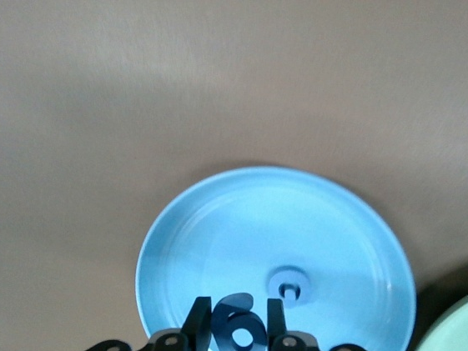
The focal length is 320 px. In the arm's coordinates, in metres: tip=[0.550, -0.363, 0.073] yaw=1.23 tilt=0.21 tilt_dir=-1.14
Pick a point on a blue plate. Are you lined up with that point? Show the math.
Blue plate: at (248, 225)
Going straight down, the gripper lands at: (238, 325)
Offset right in the image ≈ -0.005 m, ignoring height (the point only appears right of the landing spot because of the viewpoint)
Offset up in the image ≈ 0.033 m
Image right, in the arm's axes = (cos(yaw), sin(yaw)) = (cos(1.23), sin(1.23)) = (0.334, 0.942)
Image up, in the arm's axes = (-sin(yaw), cos(yaw)) = (-0.942, 0.334)
Move = offset right × image right + offset up × image up = -0.005 × (0.334, 0.942) + 0.033 × (-0.942, 0.334) = (-0.033, 0.006) m
Goal = tip + move = (0.550, -0.363) + (-0.033, 0.006) = (0.517, -0.357) m
Distance to move = √((-0.033)² + 0.006²) = 0.034 m
Lined up (within 0.02 m)? 0.034 ≥ 0.02, so no
